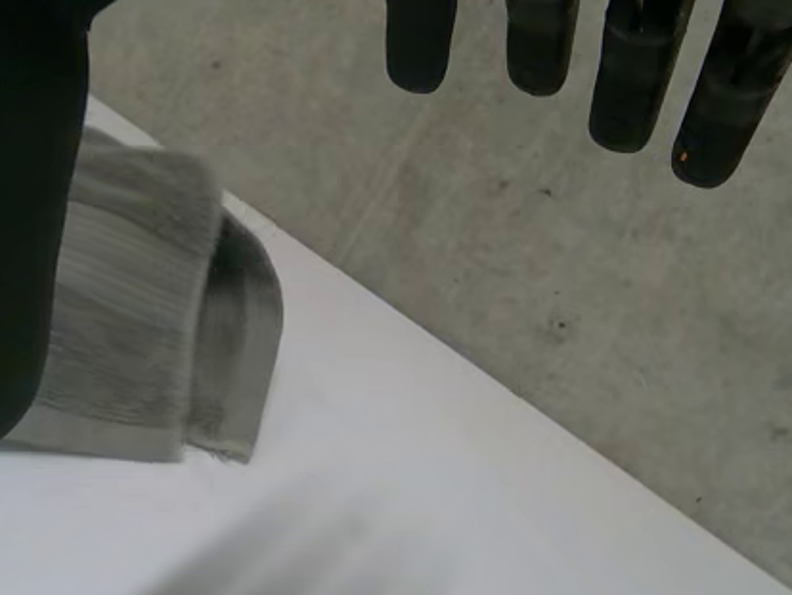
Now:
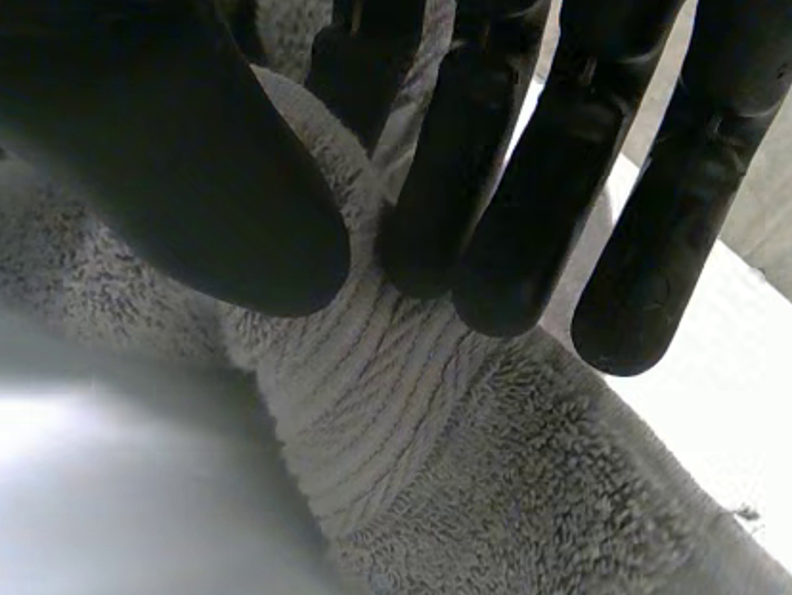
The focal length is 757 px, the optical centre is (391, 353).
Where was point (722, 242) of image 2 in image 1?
[319, 256]
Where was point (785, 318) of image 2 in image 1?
[373, 316]
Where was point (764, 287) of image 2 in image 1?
[357, 291]
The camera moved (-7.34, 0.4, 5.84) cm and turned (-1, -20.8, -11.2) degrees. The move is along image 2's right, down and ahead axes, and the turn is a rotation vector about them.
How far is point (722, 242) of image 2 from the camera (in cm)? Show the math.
Same point in image 1: (319, 256)
Lens distortion: small
With the camera's turn undone = (319, 256) rotated by (1, 20.8, 11.2) degrees = (620, 254)
Parallax in x = 620 - 722 = -102 px
Pixels from centre = 620 - 391 = 229 px
Depth = (focal length · move right - pixels from centre · move ahead) / parallax = (757 · (-7.34) - 229 · 5.84) / (-102) = (-5556.38 - 1337.36) / (-102) = -6893.74 / (-102) = 67.6 cm
